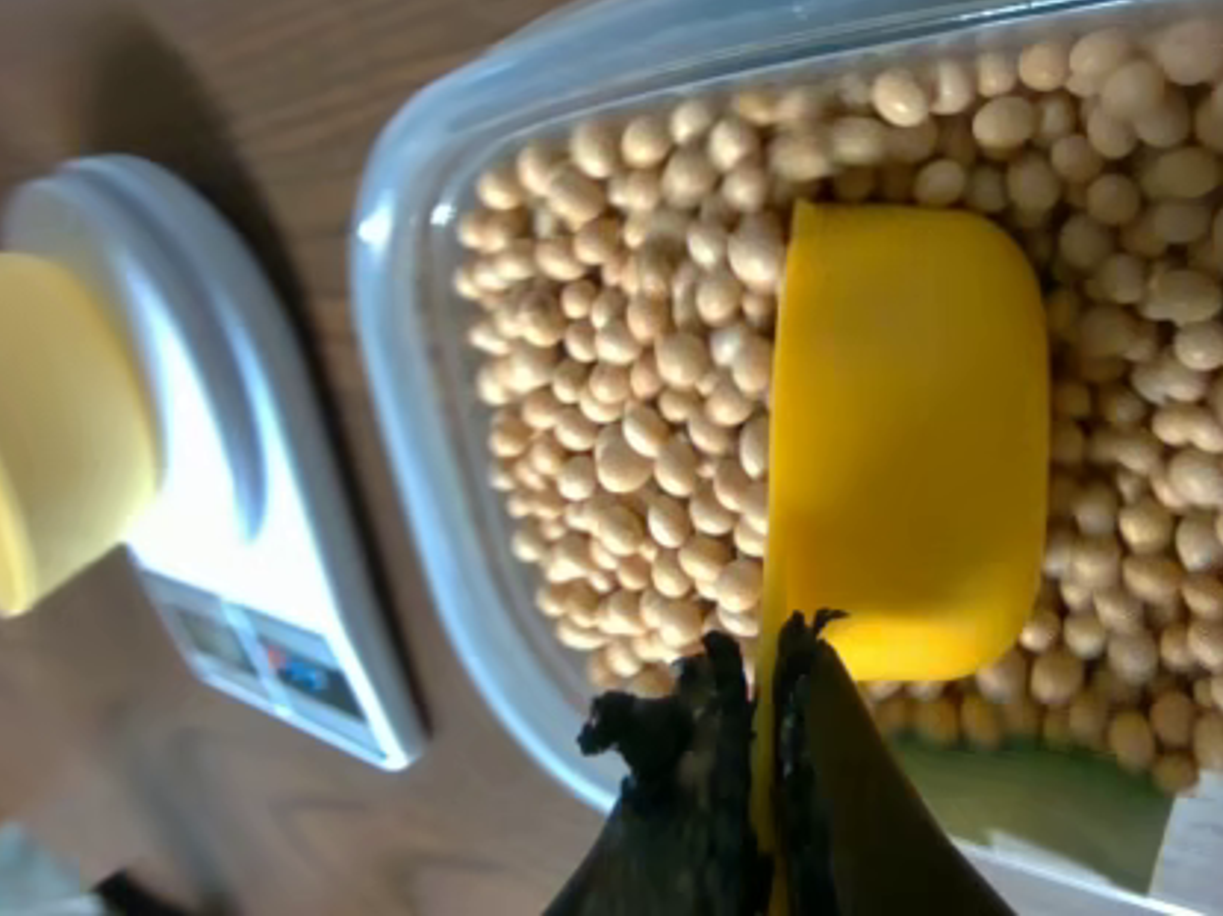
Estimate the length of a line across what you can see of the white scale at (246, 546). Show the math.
Physical size ~ 22.0 cm
Edge pixels: (92, 159), (338, 747)
Size in the image = sqrt((338 - 92)**2 + (747 - 159)**2) = 637 px
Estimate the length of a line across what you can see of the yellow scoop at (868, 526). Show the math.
Physical size ~ 3.2 cm
Edge pixels: (771, 521), (1042, 535)
Size in the image = sqrt((1042 - 771)**2 + (535 - 521)**2) = 271 px
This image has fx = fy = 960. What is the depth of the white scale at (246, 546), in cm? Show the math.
Distance = focal length * physical size / size in the image = 960 * 22.0 / 637 = 33.2 cm
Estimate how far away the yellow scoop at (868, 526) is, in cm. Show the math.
Distance = focal length * physical size / size in the image = 960 * 3.2 / 271 = 11.3 cm
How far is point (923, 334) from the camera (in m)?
0.110
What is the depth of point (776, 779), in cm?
7.4
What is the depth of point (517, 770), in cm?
31.6
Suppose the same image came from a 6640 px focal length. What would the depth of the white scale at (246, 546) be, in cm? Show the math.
Distance = focal length * physical size / size in the image = 6640 * 22.0 / 637 = 229.3 cm
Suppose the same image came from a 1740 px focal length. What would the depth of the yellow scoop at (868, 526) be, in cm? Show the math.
Distance = focal length * physical size / size in the image = 1740 * 3.2 / 271 = 20.5 cm
